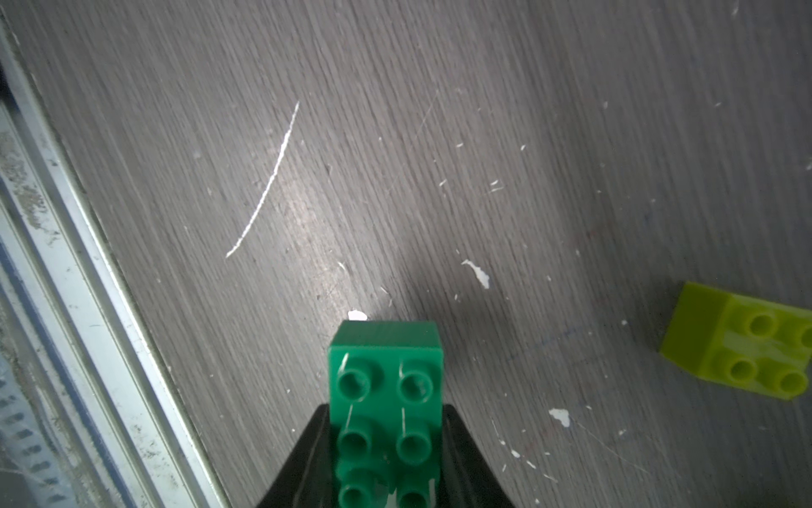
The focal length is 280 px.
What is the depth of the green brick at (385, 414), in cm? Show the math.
Actual span ≈ 3.0 cm
Edges: (330, 414), (441, 414)
Apparent span = 441 − 330 = 111 px
Distance = focal length × actual span / apparent span = 280 × 3.0 / 111 = 7.6 cm
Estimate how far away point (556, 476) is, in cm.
13.7
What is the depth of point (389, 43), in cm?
12.0
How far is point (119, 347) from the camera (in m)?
0.163
